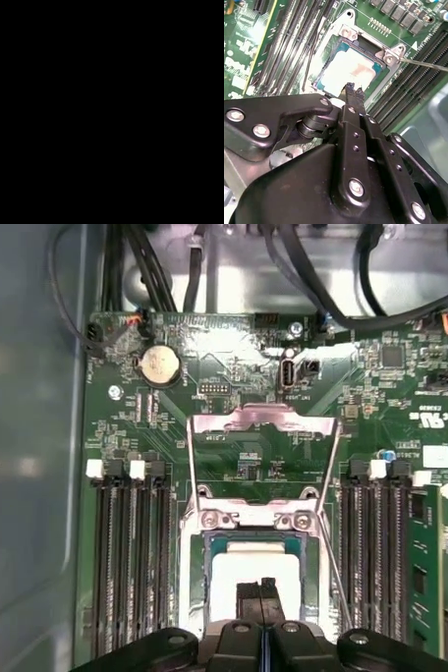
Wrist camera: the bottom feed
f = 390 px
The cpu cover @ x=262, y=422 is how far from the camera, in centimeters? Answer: The camera is 19.6 centimeters from the cpu cover @ x=262, y=422.
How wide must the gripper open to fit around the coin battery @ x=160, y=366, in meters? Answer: 0.021 meters, roughly.
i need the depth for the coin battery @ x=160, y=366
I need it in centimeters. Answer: The camera is 20.0 centimeters from the coin battery @ x=160, y=366.
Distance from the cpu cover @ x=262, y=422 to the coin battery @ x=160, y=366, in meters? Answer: Close to 0.060 meters.
